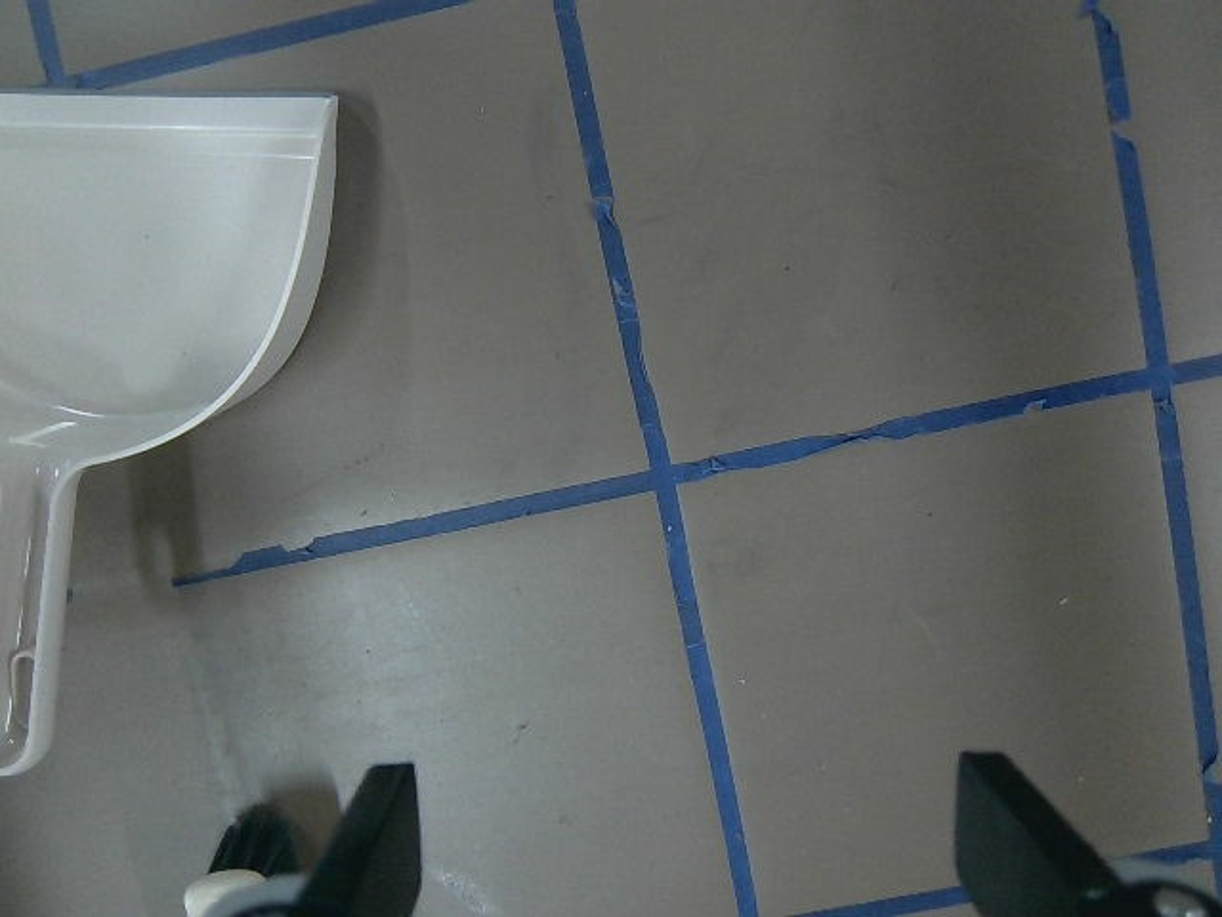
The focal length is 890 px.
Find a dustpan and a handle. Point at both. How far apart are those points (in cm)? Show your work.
Dustpan: at (167, 218), depth ≈ 42.2 cm
Handle: at (35, 486), depth ≈ 38.2 cm
Gap across the image ≈ 13.1 cm
Depth gap = 42.2 - 38.2 = 4.0 cm
Straight-line distance = sqrt(gap across the image^2 + depth gap^2) = sqrt(13.1^2 + 4.0^2) = 13.7 cm
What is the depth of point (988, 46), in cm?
40.1
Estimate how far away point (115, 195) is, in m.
0.422
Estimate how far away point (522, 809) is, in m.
0.451
